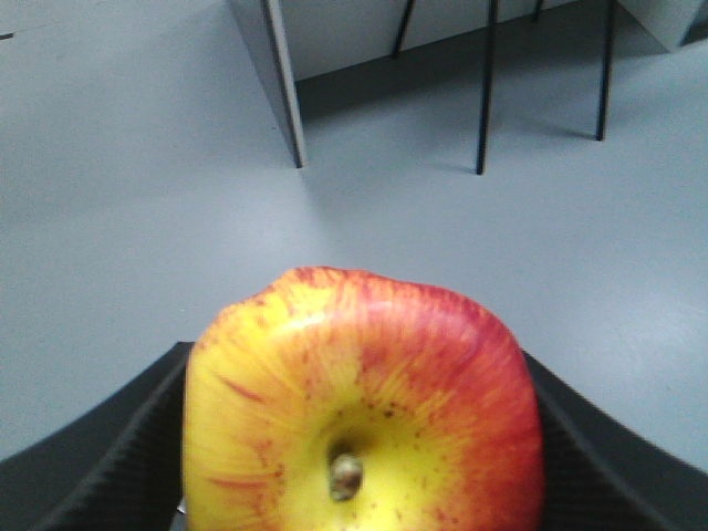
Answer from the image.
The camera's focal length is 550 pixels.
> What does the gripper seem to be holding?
A red and yellow apple
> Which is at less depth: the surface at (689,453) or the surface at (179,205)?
The surface at (689,453)
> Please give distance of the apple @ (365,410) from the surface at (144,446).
Approx. 0.03 meters
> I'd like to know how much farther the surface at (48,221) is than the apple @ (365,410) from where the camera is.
Approx. 1.35 meters
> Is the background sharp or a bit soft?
The background looks a bit soft, without much fine detail.
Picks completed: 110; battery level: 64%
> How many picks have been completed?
110 picks have been completed.
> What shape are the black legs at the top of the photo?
Thin and straight
